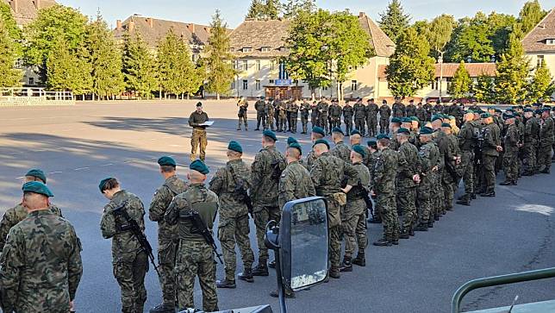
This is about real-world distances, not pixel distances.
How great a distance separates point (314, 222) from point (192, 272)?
12.0ft

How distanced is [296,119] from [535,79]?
3520 cm

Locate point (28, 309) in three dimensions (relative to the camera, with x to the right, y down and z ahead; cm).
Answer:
(-213, 131, 492)

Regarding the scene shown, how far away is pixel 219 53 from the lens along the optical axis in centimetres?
7844

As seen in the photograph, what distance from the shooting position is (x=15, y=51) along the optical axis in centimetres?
6147

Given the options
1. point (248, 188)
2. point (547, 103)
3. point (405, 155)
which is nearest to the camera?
point (248, 188)

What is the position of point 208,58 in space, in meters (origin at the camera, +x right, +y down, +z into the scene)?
(-9.51, -13.47, 78.69)

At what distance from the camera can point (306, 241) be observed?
2.95 meters

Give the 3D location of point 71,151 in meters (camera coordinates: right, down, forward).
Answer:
(-7.42, -0.19, 20.73)

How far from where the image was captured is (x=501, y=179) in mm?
16891

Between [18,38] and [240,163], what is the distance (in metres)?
73.4

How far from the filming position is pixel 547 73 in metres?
56.6

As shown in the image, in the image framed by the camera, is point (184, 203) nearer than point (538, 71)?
Yes

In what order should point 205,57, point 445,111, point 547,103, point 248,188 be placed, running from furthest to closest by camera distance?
point 205,57 → point 547,103 → point 445,111 → point 248,188

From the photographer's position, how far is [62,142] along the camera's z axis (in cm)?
2327

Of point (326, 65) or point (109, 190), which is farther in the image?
point (326, 65)

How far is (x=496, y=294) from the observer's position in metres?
7.54

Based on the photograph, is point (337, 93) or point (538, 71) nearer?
point (538, 71)

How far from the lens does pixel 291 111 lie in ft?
96.6

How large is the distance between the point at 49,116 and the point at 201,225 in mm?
34904

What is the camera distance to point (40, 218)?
4.92 meters

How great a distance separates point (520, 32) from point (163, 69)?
1778 inches

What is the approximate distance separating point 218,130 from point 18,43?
52916 millimetres
